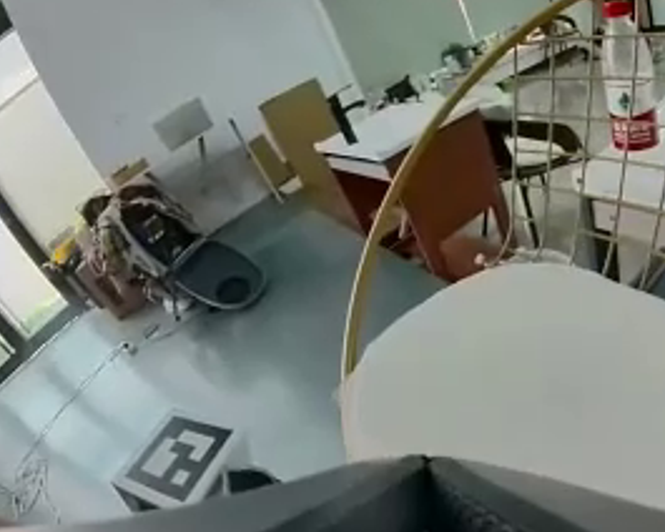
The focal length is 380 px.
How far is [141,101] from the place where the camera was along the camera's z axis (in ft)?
9.691

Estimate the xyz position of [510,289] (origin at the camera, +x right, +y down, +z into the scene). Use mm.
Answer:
(178, 24, 352)

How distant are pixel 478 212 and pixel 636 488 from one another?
116.3 cm

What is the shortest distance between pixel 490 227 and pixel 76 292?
11.647 feet

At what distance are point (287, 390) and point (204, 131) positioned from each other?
2.162m

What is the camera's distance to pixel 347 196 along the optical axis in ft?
5.301

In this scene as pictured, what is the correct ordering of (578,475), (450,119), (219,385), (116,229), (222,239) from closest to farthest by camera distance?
(578,475) → (450,119) → (219,385) → (116,229) → (222,239)

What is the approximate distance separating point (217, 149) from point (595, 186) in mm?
3111

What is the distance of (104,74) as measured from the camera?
9.170 ft

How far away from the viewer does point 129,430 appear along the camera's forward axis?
4.902 ft

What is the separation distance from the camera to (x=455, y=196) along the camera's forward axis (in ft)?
3.836

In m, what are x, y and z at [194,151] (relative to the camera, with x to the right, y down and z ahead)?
(-1.137, -0.916, 3.067)

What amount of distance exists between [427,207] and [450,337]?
2.818 ft

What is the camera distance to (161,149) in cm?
311.4

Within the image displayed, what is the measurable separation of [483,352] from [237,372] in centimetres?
126.1

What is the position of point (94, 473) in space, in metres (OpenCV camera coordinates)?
(-1.023, 0.821, 1.395)

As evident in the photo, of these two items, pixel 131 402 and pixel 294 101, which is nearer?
pixel 131 402

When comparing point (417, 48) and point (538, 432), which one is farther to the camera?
point (417, 48)

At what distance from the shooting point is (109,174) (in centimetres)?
302.4

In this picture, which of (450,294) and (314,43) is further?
(314,43)

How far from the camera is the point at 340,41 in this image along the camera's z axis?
134.46 inches

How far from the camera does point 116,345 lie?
2.310 metres

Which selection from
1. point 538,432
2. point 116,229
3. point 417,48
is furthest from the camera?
point 417,48
